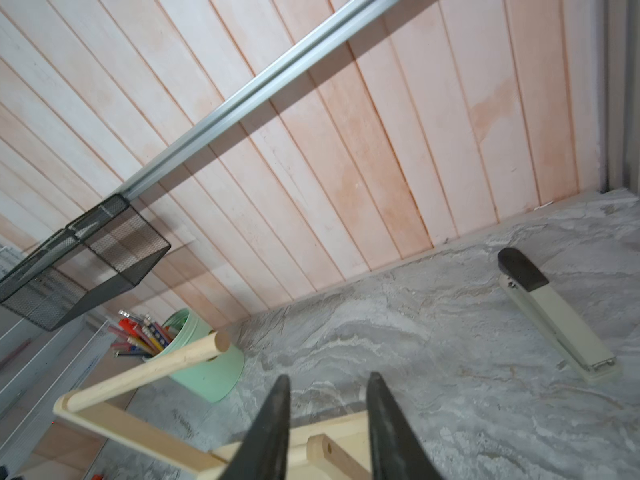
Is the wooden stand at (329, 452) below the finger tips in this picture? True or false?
True
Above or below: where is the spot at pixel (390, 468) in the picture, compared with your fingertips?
Below
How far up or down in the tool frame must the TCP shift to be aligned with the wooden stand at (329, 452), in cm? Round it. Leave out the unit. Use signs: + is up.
-16
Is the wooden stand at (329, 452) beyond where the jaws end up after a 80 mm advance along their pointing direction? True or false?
False
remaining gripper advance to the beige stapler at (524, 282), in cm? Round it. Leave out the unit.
20
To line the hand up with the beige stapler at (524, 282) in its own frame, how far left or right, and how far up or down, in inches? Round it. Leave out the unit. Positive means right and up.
(9, -4)
